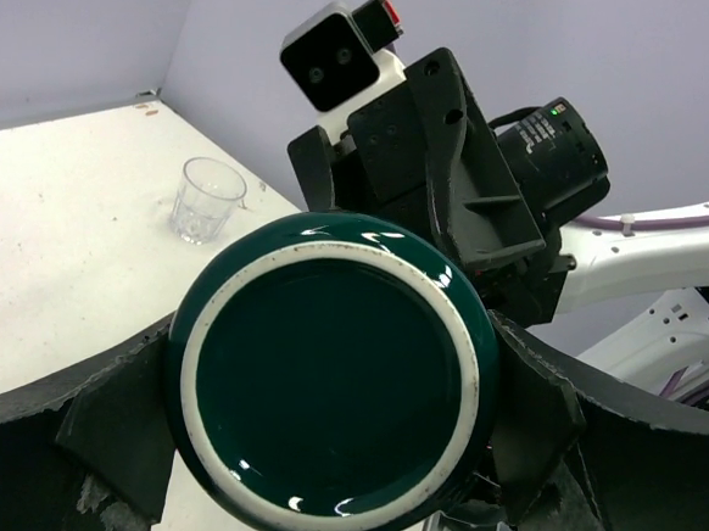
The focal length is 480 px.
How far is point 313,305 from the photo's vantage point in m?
0.11

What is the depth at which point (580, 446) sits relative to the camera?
0.220 feet

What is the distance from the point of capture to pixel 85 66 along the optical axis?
70.0 centimetres

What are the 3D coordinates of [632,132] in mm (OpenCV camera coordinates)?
(387, -186, 649)

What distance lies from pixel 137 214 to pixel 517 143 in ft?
1.67

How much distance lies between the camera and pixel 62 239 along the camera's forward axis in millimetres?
532

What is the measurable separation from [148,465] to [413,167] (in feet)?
0.54

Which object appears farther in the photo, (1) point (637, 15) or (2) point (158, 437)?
(1) point (637, 15)

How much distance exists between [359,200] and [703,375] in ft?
1.31

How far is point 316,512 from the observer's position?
10.8 cm

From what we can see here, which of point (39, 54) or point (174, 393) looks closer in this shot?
point (174, 393)

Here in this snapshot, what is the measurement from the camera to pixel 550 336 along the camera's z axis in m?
0.82

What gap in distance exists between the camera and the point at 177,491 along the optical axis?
41.5cm

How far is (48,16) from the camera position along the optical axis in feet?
1.96

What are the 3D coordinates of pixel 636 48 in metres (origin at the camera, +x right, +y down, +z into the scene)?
(0.369, -0.285, 0.609)

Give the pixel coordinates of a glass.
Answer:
(207, 200)

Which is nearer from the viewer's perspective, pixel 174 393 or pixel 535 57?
pixel 174 393

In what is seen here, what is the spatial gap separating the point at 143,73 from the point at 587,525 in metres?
0.93
